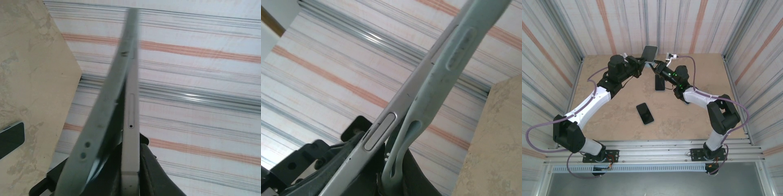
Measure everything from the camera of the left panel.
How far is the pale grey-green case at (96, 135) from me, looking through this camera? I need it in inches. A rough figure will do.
3
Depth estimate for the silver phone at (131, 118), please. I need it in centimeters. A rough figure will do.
8
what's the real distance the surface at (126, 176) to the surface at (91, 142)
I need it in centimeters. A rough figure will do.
2
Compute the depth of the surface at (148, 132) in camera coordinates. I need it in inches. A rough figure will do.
29
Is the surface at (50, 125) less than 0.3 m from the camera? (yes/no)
No
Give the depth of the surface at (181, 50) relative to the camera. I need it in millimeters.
547
